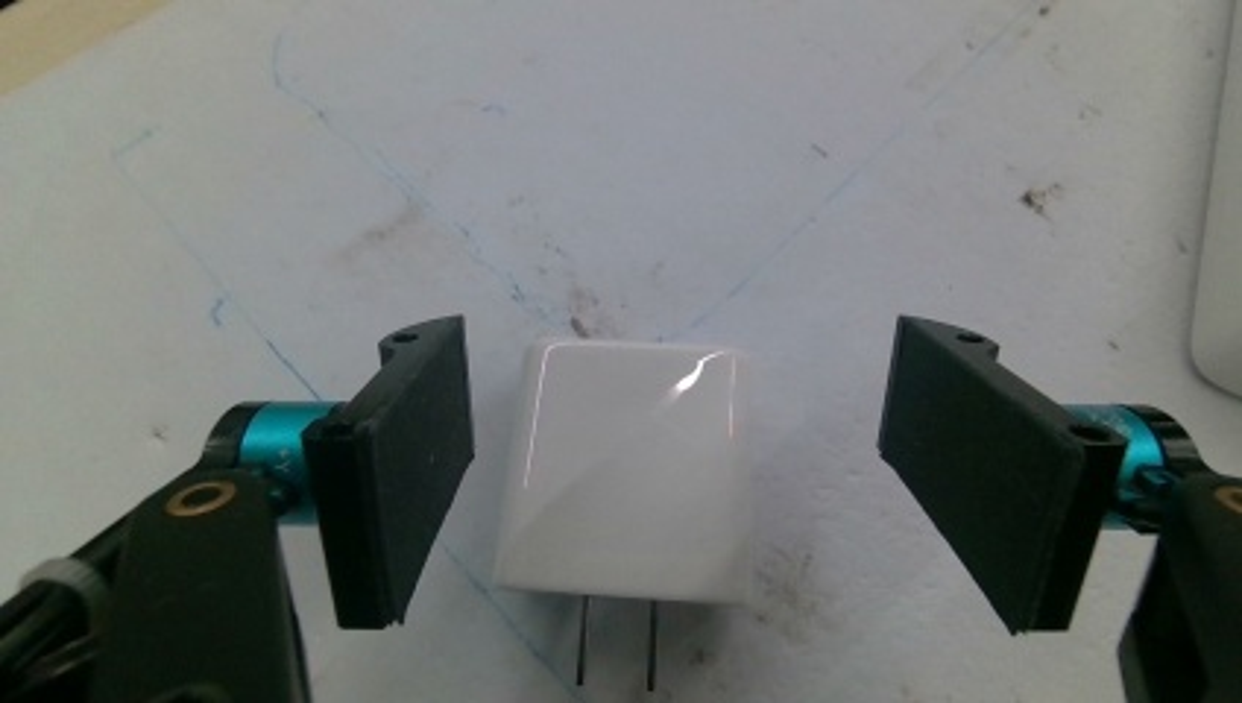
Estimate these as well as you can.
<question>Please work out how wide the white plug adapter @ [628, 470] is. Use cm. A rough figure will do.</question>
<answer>approximately 4 centimetres</answer>
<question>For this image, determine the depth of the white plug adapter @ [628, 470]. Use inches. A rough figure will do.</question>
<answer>approximately 5 inches</answer>
